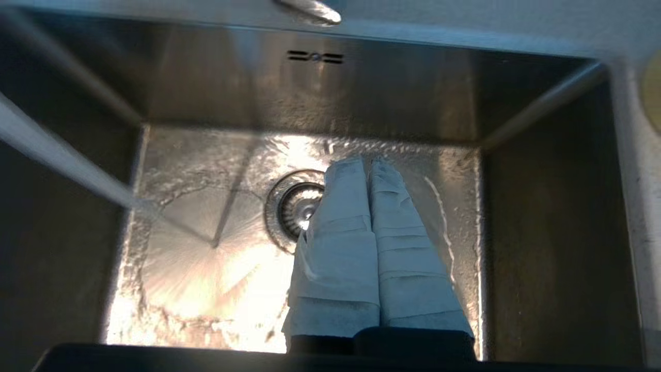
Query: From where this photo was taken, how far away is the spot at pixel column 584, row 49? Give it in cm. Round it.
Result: 27 centimetres
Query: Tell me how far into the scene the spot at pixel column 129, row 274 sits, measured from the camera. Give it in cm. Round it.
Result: 43 centimetres
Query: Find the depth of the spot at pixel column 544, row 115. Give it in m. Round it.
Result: 0.36 metres
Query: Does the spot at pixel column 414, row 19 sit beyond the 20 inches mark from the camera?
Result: No
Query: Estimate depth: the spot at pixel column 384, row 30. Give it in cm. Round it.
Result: 27 centimetres
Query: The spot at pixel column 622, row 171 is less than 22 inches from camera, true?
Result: Yes
